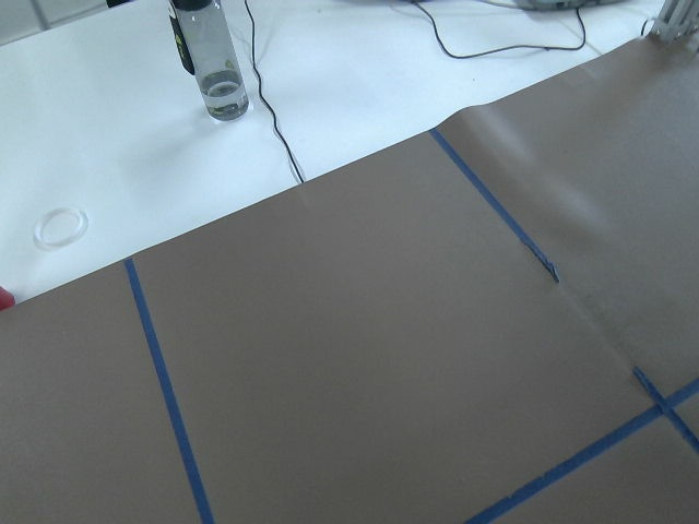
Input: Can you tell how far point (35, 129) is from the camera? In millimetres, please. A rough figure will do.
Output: 791 millimetres
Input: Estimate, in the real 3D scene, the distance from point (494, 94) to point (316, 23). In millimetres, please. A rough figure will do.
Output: 349 millimetres
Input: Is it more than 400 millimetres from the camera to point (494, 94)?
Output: Yes
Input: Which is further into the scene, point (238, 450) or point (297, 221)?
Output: Point (297, 221)
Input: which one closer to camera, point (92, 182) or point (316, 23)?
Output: Point (92, 182)
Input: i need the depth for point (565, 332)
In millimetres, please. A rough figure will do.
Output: 496 millimetres
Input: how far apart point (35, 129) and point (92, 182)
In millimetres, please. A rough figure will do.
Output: 168 millimetres
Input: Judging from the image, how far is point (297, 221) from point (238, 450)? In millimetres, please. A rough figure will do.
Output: 256 millimetres
